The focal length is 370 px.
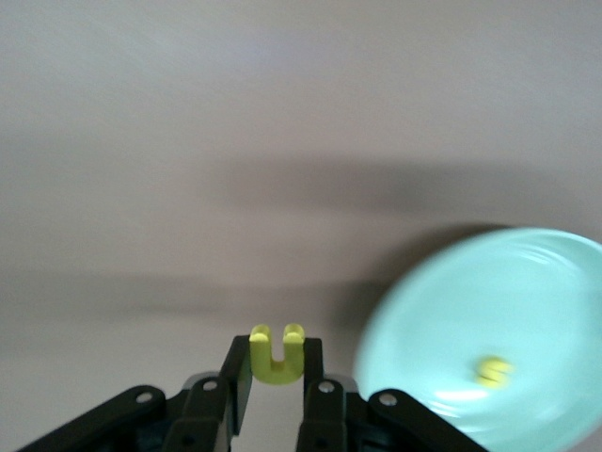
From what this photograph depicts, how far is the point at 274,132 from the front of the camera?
0.695 ft

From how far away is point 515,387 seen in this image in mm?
278

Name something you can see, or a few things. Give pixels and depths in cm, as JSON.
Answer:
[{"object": "yellow letter", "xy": [492, 371], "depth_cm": 26.6}]

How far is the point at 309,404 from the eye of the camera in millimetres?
109

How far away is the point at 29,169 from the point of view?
208mm

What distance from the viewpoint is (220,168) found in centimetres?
21.6

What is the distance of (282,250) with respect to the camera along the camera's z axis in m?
0.23

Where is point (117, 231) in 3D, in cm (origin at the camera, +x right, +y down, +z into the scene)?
(-11.5, 0.2, 22.3)

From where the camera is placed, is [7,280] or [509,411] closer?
[7,280]

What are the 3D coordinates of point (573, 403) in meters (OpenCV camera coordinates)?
(0.205, 0.134, 0.275)

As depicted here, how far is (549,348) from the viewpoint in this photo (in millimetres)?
269

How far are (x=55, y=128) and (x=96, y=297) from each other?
0.11 meters

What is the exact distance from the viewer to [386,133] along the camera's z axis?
217 mm

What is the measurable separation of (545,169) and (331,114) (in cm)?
14.3

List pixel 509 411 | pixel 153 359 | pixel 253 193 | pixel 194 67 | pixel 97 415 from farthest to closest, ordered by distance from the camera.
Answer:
1. pixel 509 411
2. pixel 153 359
3. pixel 253 193
4. pixel 194 67
5. pixel 97 415

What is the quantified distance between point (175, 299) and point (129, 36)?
0.16m

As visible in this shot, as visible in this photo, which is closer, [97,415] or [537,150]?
[97,415]

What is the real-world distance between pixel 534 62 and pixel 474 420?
25.9 cm
